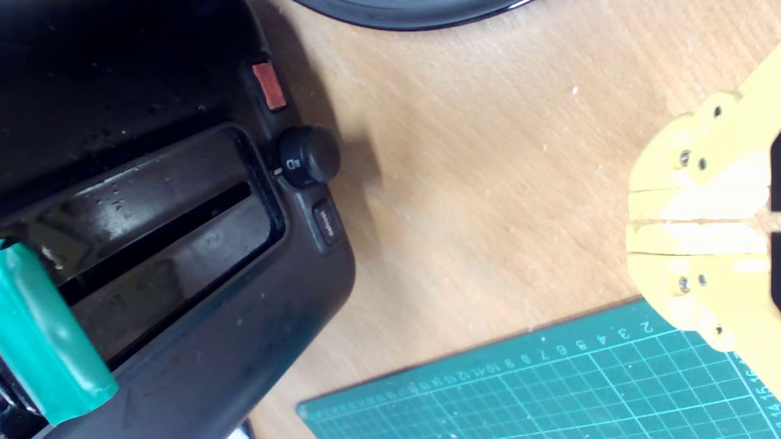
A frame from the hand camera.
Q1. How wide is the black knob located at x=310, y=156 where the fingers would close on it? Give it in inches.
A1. 1.5 in

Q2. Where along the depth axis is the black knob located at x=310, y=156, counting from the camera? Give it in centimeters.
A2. 26.1 cm

